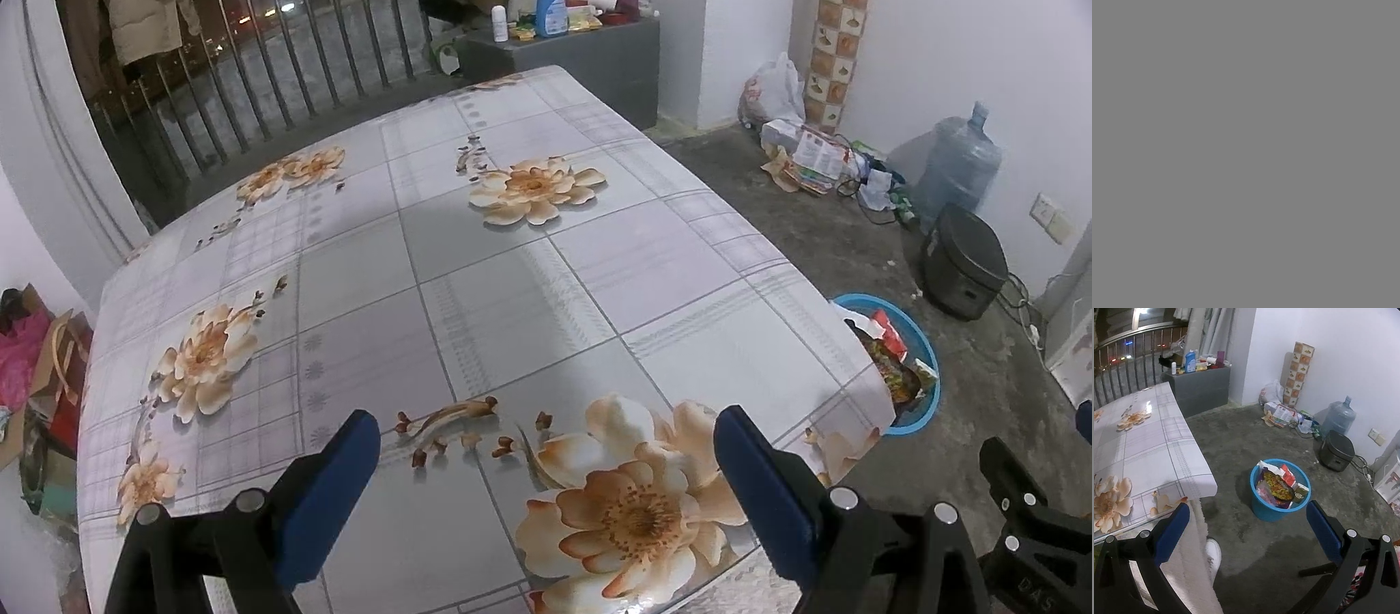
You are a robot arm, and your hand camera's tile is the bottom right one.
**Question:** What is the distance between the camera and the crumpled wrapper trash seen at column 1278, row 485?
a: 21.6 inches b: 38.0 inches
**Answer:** a

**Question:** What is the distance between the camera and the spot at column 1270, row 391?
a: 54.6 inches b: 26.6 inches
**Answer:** a

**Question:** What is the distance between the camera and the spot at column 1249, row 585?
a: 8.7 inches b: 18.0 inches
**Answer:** b

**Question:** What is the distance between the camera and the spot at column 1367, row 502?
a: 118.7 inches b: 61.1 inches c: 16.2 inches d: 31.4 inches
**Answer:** d

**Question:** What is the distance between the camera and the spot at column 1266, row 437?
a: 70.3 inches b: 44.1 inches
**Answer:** b

